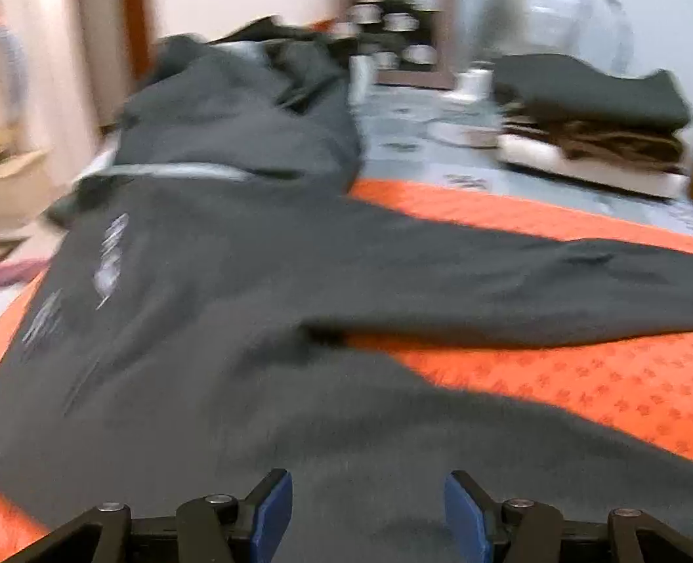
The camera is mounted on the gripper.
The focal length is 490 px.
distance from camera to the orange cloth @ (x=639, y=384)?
319 millimeters
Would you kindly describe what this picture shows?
A dark grey long-sleeved garment is spread over an orange patterned cloth in front of two gripper fingers with blue pads, with a stack of folded fabric in the background.
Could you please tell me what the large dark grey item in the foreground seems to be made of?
It seems to be made of fabric.
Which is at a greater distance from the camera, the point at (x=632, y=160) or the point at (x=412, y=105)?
The point at (x=412, y=105)
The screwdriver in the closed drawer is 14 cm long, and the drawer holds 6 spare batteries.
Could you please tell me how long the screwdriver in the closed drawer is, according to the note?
The screwdriver in the closed drawer is 14 cm long.
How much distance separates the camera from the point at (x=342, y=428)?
272 millimeters
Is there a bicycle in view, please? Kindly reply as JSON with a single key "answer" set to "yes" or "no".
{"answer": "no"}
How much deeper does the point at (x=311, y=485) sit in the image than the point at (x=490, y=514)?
151 millimeters
